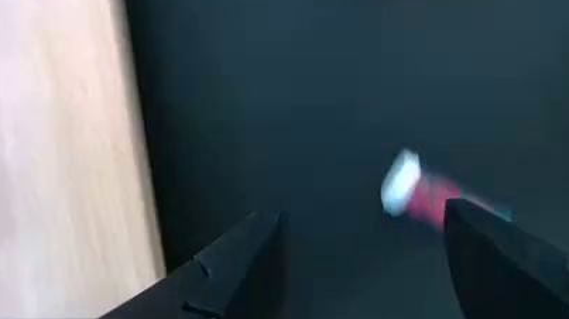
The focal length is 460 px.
The red bottle @ (x=428, y=194) sits on which side of the fingers, left or right?
A: left B: right
B
